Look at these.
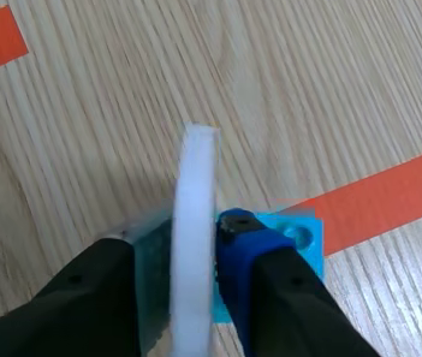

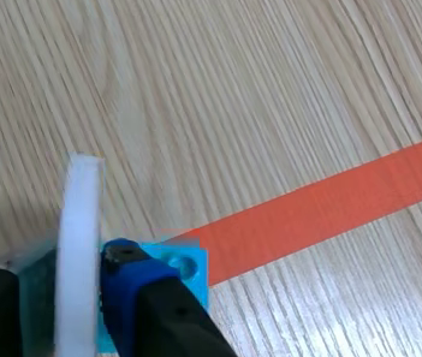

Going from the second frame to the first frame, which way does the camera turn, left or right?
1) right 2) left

2

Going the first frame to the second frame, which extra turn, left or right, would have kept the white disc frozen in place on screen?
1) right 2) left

2

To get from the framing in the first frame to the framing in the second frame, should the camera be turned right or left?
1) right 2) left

1

